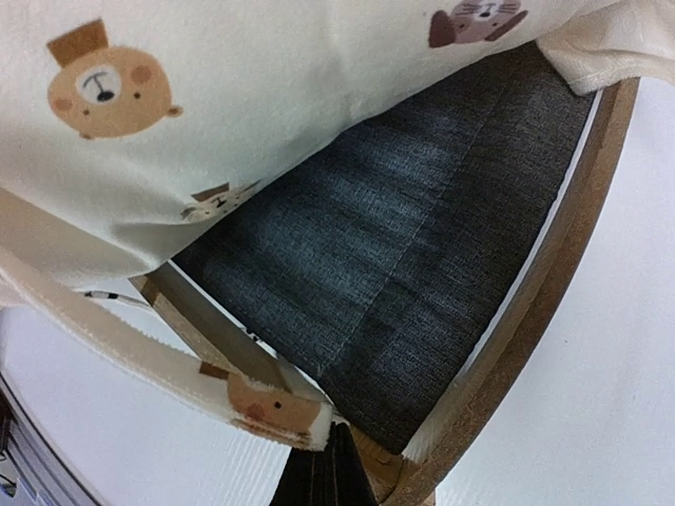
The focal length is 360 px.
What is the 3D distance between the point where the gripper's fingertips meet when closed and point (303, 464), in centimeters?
2.3

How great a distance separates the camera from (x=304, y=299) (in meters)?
0.17

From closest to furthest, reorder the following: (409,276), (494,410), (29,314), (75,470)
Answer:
1. (494,410)
2. (409,276)
3. (75,470)
4. (29,314)

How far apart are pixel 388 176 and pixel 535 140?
0.08 meters

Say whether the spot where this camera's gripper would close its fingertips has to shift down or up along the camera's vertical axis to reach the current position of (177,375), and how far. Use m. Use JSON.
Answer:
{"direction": "up", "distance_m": 0.028}

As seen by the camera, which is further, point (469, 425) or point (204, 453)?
point (204, 453)

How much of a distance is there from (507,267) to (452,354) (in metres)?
0.04

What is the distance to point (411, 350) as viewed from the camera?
14.4 centimetres

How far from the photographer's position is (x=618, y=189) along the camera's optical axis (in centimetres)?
20.3

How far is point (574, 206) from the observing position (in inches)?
4.54

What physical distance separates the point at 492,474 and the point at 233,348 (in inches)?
6.92

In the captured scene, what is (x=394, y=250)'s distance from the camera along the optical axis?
16.6 cm

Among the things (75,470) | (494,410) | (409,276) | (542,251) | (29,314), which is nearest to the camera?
(494,410)

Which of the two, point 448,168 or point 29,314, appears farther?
point 29,314

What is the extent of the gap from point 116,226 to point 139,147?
0.04 metres

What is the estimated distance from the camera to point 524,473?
0.579 feet

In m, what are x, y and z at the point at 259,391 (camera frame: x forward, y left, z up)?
(0.071, 0.015, -0.029)

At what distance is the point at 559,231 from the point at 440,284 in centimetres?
5.4

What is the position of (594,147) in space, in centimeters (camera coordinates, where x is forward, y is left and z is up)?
(11.9, -11.0, 4.4)

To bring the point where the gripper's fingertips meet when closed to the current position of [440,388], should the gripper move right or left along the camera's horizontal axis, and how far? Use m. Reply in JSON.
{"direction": "right", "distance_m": 0.046}

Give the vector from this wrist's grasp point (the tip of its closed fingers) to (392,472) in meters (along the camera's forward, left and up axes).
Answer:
(0.026, -0.024, -0.031)

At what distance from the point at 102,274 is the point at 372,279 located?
11.7 cm

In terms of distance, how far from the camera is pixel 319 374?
161 mm

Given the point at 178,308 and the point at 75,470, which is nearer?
the point at 178,308

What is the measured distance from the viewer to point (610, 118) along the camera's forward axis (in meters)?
0.11

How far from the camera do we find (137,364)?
6.3 cm

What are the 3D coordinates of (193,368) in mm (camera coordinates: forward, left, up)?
(68, 28, -24)
